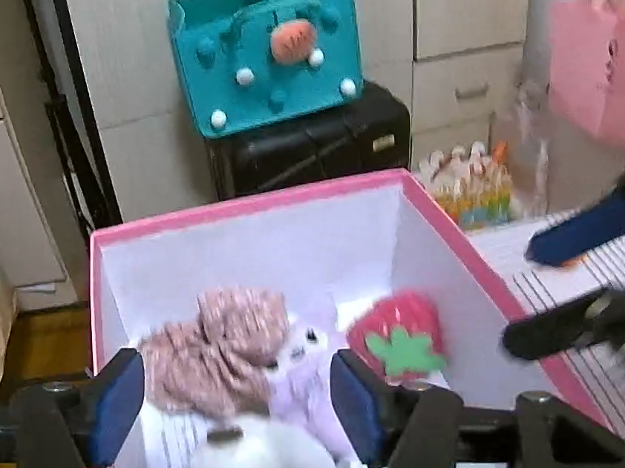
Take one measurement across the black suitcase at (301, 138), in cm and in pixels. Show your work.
Real size ≈ 36.0 cm
Endpoints: (209, 155), (409, 120)
Size in the image = √((409 − 209)² + (155 − 120)²) = 203 px
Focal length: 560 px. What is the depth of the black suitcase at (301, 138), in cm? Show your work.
Distance from the camera = focal length × real size / size in the image = 560 × 36.0 / 203 = 99.3 cm
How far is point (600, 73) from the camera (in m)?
0.883
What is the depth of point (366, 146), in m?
0.935
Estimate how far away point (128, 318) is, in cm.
36.5
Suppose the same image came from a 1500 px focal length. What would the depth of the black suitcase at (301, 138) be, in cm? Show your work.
Distance from the camera = focal length × real size / size in the image = 1500 × 36.0 / 203 = 266.0 cm
